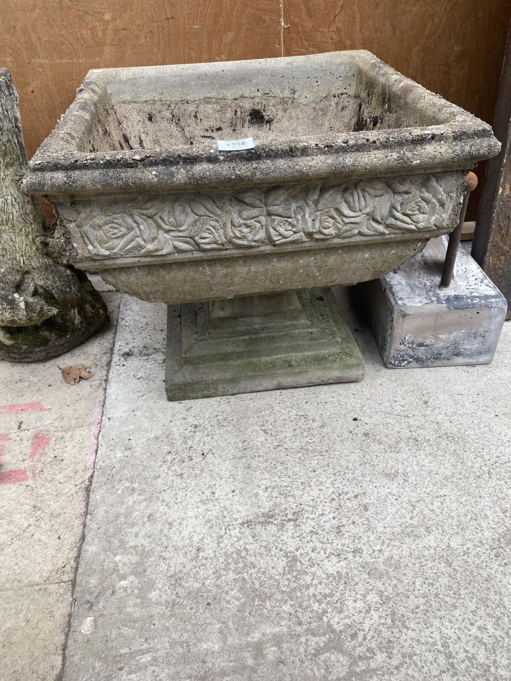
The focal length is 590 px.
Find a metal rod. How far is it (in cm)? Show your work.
Pixel: (456, 235)
Opposite edges: (443, 287), (471, 172)
Apparent size = √((471 − 443)² + (287 − 172)²) = 118 px
Physical size ≈ 14.0 cm
Depth = focal length × physical size ÷ apparent size = 590 × 14.0 ÷ 118 = 70.0 cm
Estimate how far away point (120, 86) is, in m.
0.777
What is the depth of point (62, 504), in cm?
62.3
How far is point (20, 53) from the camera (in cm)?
80.6
